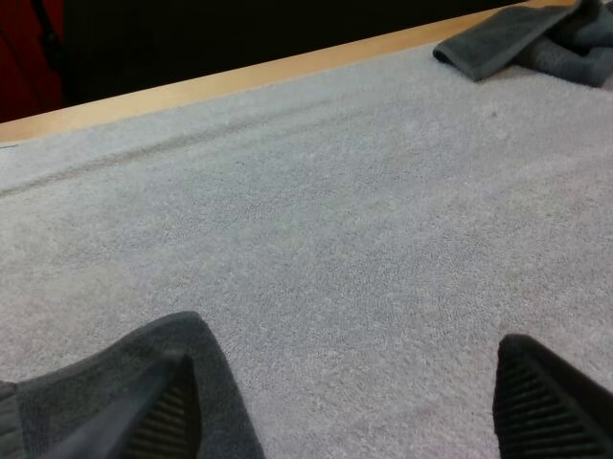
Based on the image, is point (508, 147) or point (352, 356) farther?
point (508, 147)

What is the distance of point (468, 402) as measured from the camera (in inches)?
10.37

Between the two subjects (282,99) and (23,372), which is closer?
(23,372)

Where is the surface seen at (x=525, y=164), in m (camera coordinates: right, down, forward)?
(0.134, -0.048, 0.380)

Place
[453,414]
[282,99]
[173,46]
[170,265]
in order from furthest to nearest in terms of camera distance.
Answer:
[173,46] > [282,99] > [170,265] > [453,414]

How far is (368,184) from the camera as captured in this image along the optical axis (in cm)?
38.2

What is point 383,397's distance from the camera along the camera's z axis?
26.9cm

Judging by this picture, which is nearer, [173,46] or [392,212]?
[392,212]

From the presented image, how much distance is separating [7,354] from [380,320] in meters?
0.196

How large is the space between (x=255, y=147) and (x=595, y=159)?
22.9 cm

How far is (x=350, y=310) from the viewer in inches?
12.12

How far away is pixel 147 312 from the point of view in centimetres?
32.2

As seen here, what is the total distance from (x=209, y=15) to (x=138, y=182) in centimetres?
46.5

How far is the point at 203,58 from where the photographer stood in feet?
2.756

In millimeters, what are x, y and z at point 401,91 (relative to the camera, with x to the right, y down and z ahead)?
(65, -116, 459)

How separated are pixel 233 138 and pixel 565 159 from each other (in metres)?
0.231

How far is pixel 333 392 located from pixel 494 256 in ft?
0.401

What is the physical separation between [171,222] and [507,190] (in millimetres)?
212

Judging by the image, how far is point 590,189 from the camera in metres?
0.358

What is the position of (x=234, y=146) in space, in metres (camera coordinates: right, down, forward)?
(-0.062, -0.068, 0.427)

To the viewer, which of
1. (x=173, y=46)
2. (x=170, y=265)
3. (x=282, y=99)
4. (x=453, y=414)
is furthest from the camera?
(x=173, y=46)

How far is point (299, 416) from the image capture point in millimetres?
266

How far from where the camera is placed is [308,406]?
0.269m
